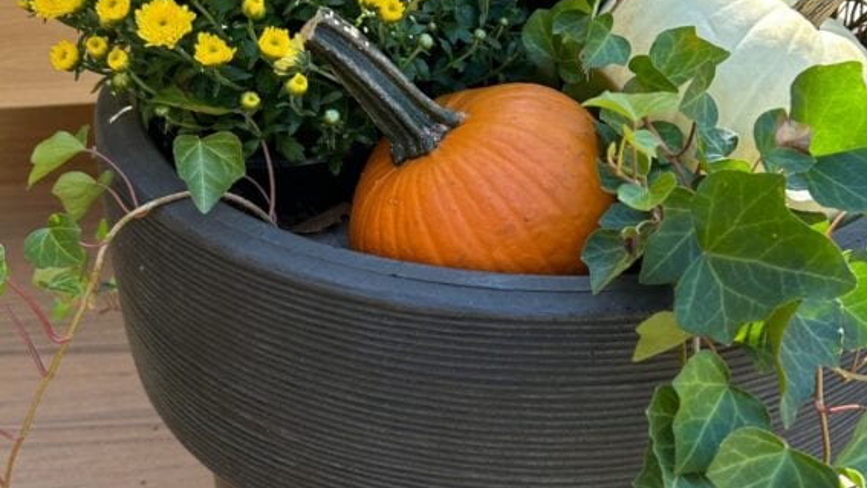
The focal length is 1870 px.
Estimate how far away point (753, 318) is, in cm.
90.4
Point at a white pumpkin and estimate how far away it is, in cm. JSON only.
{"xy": [737, 31], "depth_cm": 106.6}
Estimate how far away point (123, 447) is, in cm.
170.9
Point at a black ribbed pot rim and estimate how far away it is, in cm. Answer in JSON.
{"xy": [422, 375], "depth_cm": 95.1}
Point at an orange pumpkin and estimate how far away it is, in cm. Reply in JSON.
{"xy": [467, 169], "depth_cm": 104.2}
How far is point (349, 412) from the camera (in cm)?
97.5
